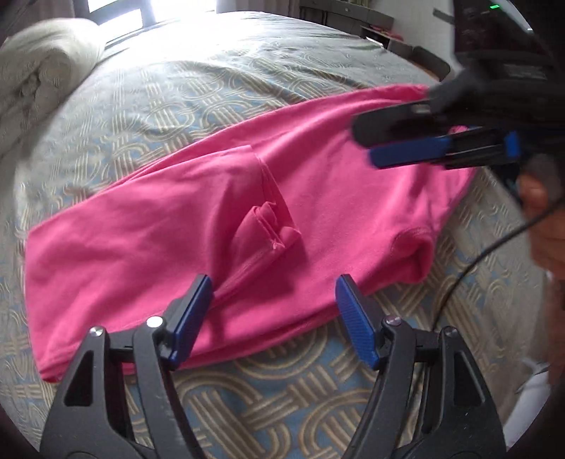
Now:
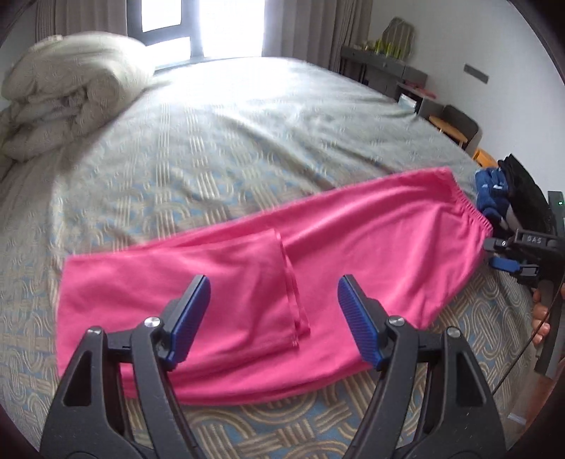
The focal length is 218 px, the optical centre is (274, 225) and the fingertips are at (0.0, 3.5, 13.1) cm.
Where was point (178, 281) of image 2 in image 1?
[136, 215]
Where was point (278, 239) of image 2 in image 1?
[249, 148]
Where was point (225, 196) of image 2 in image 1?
[186, 124]
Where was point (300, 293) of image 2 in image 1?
[285, 199]
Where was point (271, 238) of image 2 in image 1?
[240, 149]
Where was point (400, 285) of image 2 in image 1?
[398, 186]
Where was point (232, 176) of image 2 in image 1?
[191, 106]
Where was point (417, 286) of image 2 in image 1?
[418, 187]
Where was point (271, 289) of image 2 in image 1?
[246, 200]
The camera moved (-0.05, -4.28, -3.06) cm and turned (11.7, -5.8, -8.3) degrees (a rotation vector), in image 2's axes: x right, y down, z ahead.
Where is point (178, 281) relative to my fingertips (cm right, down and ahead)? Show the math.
Same point in image 1: (136, 215)
Lens distortion: too large to triangulate
Depth ≈ 17.7 cm
Right of the camera ≈ -8.6 cm
Down from the camera ≈ 5.0 cm
Offset = (right, down, depth) − fingertips = (-8.6, 5.0, 17.7) − (0.0, 3.5, 13.1) = (-8.6, 1.5, 4.6) cm
Between the fingers? no
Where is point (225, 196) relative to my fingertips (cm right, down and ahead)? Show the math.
Same point in image 1: (186, 124)
Lens distortion: too large to triangulate
Depth ≈ 26.9 cm
Right of the camera ≈ -6.2 cm
Down from the camera ≈ -3.7 cm
Offset = (right, down, depth) − fingertips = (-6.2, -3.7, 26.9) − (0.0, 3.5, 13.1) = (-6.2, -7.2, 13.8) cm
Between the fingers? no
